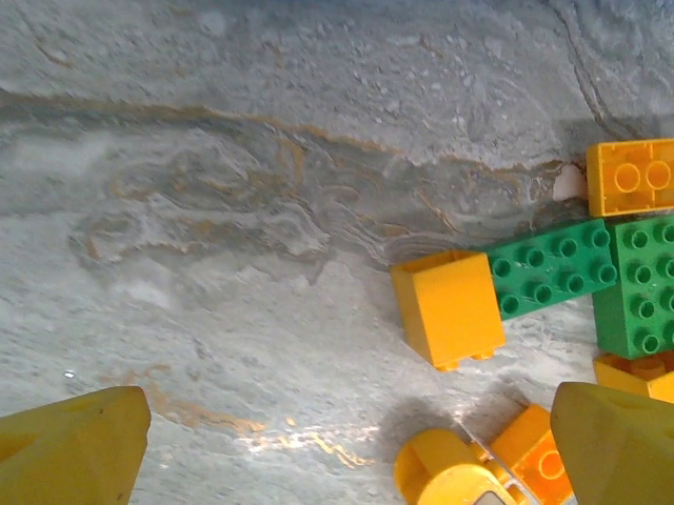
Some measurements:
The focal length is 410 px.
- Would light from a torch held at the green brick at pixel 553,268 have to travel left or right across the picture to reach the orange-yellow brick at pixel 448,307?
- Left.
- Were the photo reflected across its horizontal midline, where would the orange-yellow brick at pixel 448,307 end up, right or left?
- Right.
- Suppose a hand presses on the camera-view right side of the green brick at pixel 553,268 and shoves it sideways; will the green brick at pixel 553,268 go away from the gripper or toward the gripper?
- Toward the gripper.
